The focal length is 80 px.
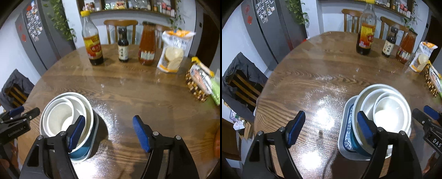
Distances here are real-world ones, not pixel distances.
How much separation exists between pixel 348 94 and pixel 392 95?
0.116 metres

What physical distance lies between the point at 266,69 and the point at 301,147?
6.114 ft

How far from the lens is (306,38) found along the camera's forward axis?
1.173 m

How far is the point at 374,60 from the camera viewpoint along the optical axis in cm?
29.6

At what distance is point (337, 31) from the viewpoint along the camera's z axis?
0.460m

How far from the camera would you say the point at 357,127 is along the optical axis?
116mm

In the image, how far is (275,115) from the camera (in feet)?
0.644

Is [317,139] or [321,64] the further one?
[321,64]

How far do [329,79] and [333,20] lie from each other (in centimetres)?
123.7

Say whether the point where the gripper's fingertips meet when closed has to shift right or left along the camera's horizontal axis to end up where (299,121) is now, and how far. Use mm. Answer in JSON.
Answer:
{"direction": "left", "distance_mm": 39}

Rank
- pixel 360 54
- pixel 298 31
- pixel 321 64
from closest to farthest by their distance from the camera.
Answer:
pixel 321 64, pixel 360 54, pixel 298 31

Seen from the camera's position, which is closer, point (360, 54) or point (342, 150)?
point (342, 150)

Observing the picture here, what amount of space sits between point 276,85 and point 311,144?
0.227 m

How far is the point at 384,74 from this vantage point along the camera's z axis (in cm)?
25.9

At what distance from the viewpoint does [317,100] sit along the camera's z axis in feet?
0.719

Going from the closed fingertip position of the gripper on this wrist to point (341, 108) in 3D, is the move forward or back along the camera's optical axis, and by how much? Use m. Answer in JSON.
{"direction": "forward", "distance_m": 0.073}

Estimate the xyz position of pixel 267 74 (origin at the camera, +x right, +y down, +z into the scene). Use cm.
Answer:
(-130.1, -30.6, 130.3)

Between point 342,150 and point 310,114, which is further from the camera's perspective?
point 310,114

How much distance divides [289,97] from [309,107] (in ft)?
0.239

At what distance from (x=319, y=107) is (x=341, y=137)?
93 millimetres

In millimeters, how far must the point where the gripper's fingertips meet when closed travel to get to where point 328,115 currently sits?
72

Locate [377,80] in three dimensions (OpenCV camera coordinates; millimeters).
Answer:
(147, -31, 246)

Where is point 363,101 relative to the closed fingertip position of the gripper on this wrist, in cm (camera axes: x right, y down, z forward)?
(5.6, -1.5, 1.0)

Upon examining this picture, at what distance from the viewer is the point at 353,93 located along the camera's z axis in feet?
0.738

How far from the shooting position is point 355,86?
0.779 feet

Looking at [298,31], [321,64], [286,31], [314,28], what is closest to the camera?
[321,64]

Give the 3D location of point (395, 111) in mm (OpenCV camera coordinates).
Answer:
(133, 46, 137)
